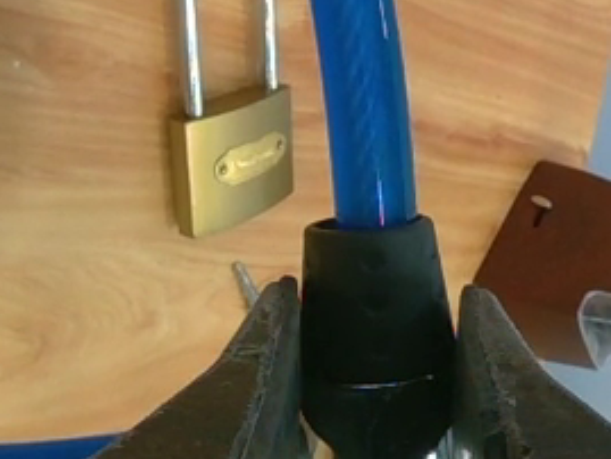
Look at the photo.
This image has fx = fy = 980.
What's the camera's distance to the spot at pixel (x=394, y=269)?
Answer: 5.4 in.
From this vantage point, how far off is the spot at pixel (x=53, y=269)?
Answer: 13.1 in.
Answer this for the image: the spot at pixel (x=532, y=126) closer to the camera than the spot at pixel (x=60, y=17)?
Answer: No.
How far is the spot at pixel (x=60, y=17) located from the spot at pixel (x=42, y=457)?
Answer: 7.1 in.
